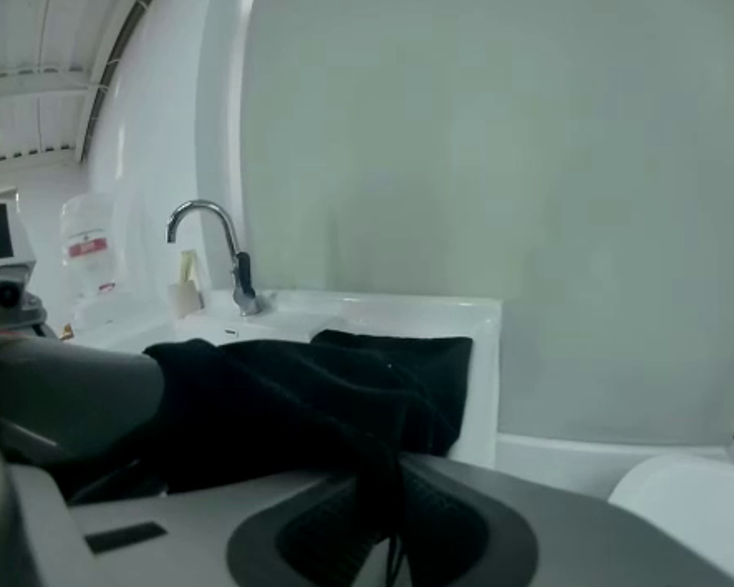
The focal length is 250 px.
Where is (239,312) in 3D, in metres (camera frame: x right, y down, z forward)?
(-0.315, 0.041, 0.584)

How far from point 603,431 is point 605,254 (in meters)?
0.432

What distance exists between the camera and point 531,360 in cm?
47.2

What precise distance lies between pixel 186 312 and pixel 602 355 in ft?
3.513

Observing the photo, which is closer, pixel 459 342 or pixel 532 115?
pixel 459 342

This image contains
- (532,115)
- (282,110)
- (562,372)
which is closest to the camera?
(532,115)

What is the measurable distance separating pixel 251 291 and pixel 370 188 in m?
0.346

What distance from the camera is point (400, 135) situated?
50.5cm

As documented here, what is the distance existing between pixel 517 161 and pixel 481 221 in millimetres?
137

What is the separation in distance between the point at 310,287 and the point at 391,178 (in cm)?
35.9

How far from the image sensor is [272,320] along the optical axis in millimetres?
498

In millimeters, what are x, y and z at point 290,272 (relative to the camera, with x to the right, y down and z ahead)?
(-223, -63, 726)

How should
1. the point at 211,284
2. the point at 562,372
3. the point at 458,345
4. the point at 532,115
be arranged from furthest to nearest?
1. the point at 211,284
2. the point at 562,372
3. the point at 532,115
4. the point at 458,345

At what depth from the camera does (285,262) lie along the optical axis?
0.729 meters

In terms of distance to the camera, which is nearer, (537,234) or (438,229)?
(537,234)

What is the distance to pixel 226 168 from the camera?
720 millimetres

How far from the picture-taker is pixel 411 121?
0.487 metres

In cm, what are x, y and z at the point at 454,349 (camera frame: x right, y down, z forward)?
(10.3, 6.4, 27.6)

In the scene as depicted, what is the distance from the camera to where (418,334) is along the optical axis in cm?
39.7

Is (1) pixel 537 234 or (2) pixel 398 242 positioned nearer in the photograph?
(1) pixel 537 234

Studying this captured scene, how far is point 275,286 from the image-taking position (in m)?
0.766

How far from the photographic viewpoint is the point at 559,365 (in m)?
0.442

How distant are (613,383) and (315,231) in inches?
32.12
